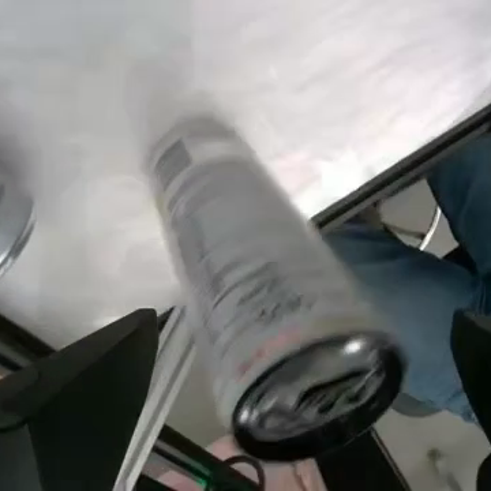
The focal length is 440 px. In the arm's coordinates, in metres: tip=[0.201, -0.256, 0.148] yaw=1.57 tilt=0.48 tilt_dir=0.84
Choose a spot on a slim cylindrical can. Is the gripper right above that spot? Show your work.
Slim cylindrical can: pixel (265, 328)
Going straight down, the gripper lands at: (281, 295)
Gap right in the image ≈ -0.006 m
Gap up in the image ≈ -0.006 m
Image right, in the arm's axes = (cos(yaw), sin(yaw)) = (cos(1.57), sin(1.57)) = (0.001, 1.000)
Image up, in the arm's axes = (-sin(yaw), cos(yaw)) = (-1.000, 0.001)
Move = gap right * image right + gap up * image up = -0.006 * (0.001, 1.000) + (-0.006) * (-1.000, 0.001) = (0.006, -0.006) m
New position = tip + move = (0.201, -0.256) + (0.006, -0.006) = (0.207, -0.262) m
Distance to move = sqrt(0.006^2 + (-0.006)^2) = 0.008 m
Lined up (within 0.02 m)? 0.008 < 0.02, so yes
